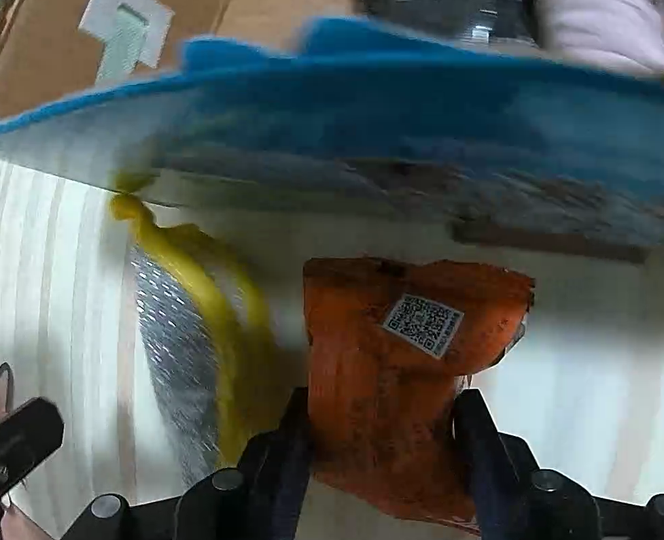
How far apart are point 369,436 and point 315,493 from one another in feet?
0.231

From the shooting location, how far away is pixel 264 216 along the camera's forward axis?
0.159 meters

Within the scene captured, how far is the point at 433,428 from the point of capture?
9.1 centimetres

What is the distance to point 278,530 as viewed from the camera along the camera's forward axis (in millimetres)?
68

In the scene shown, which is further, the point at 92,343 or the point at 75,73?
the point at 92,343

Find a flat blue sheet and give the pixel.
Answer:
(389,130)

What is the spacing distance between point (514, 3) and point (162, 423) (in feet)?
0.712

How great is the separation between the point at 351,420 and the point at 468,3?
0.448 ft

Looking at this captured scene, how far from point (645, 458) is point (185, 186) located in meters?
0.181

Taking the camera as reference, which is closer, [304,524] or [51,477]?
[304,524]

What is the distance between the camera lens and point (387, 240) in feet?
0.470

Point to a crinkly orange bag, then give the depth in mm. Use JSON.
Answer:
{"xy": [396, 375], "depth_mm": 94}

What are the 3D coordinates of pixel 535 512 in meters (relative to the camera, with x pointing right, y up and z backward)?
(0.035, -0.044, -0.060)

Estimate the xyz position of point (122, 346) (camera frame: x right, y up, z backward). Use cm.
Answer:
(-10.0, -3.4, -17.9)

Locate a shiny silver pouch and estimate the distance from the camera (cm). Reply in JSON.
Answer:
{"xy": [179, 348], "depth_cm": 13.3}

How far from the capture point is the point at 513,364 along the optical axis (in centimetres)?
12.7

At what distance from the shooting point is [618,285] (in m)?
0.118

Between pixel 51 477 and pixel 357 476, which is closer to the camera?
pixel 357 476

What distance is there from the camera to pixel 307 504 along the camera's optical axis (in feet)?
0.476

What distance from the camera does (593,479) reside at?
0.113 metres
